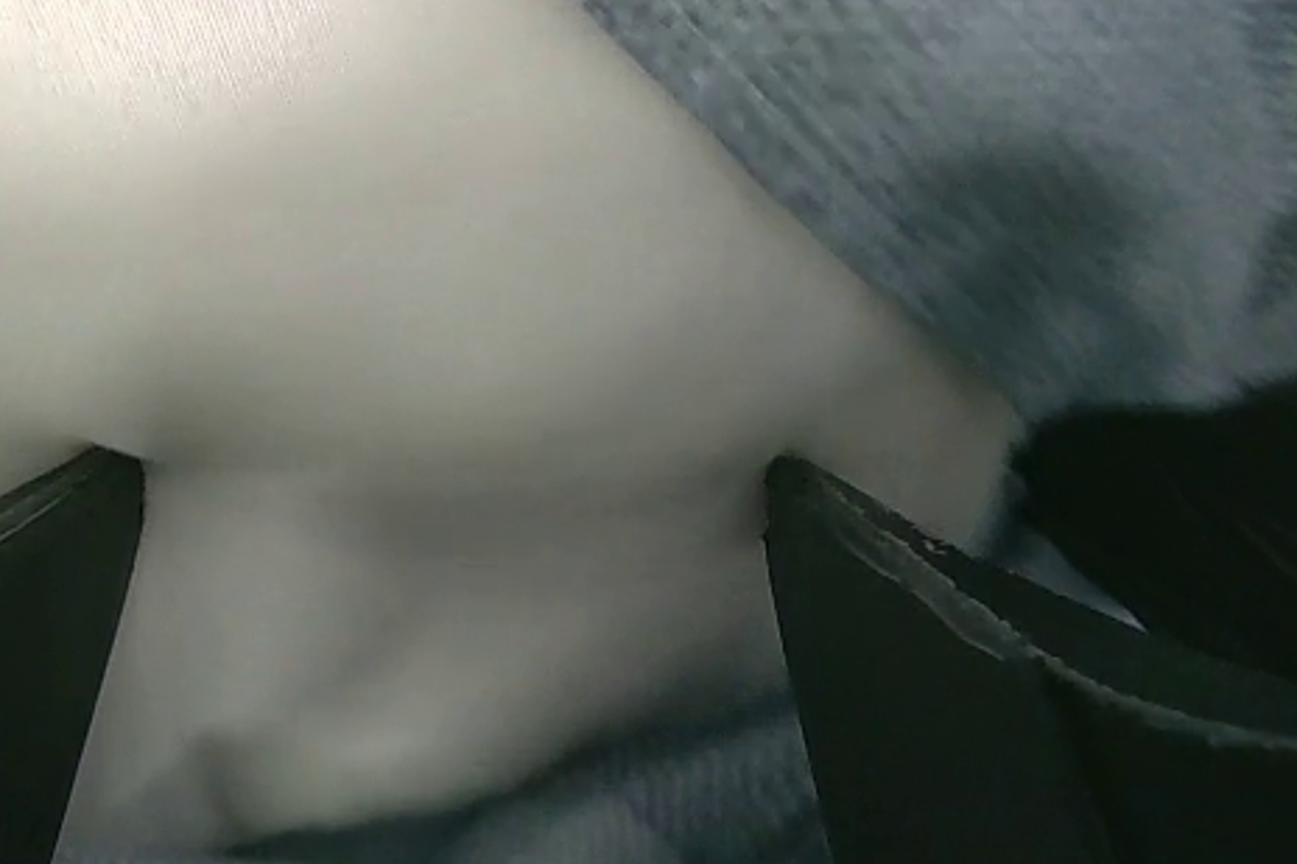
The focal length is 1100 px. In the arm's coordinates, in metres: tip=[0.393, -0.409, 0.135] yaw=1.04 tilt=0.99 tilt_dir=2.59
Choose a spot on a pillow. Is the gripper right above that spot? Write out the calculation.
Pillow: at (303, 230)
Going straight down, the gripper lands at: (449, 478)
Gap right in the picture ≈ -0.016 m
Gap up in the picture ≈ 0.028 m
Picture right, in the arm's axes = (cos(yaw), sin(yaw)) = (cos(1.04), sin(1.04)) = (0.506, 0.862)
Picture up, in the arm's axes = (-sin(yaw), cos(yaw)) = (-0.862, 0.506)
Move = gap right * picture right + gap up * picture up = -0.016 * (0.506, 0.862) + 0.028 * (-0.862, 0.506) = (-0.032, 0.000) m
Goal = tip + move = (0.393, -0.409) + (-0.032, 0.000) = (0.361, -0.409) m
Length of the move = sqrt((-0.032)^2 + 0.000^2) = 0.032 m
Lined up (within 0.02 m)? 0.032 >= 0.02, so no
